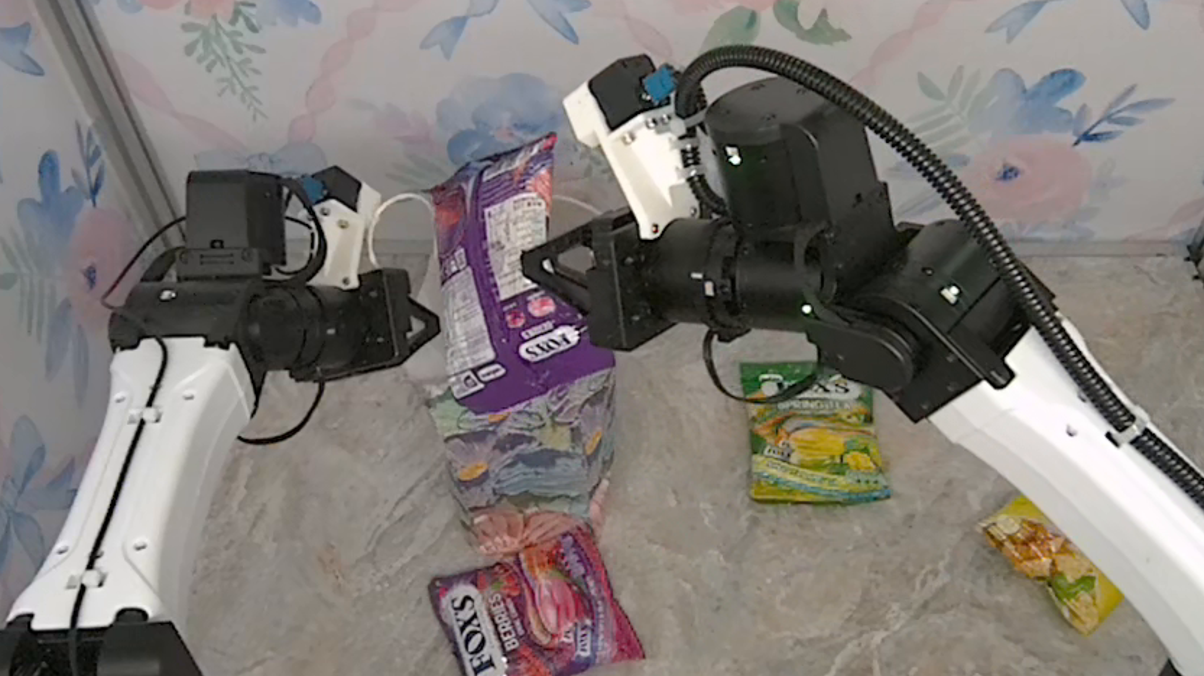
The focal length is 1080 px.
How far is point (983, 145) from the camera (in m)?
1.169
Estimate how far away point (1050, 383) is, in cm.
47.0
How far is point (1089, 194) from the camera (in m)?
1.226
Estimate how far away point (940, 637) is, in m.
0.937
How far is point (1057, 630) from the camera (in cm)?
94.1
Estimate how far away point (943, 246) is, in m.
0.492
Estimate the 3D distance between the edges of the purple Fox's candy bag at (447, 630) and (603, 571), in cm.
14.2
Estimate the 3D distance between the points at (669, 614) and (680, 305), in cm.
45.9
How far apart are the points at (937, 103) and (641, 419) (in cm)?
45.5
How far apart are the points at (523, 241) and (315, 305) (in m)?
0.165
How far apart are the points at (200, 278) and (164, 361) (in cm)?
10.8
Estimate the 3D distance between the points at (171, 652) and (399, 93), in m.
0.783
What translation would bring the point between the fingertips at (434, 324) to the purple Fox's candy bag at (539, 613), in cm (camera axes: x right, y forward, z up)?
7.8, 6.3, -24.2
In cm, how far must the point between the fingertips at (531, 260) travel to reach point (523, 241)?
1.2
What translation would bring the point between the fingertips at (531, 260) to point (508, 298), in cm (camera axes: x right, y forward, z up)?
-1.6, 1.8, -2.2
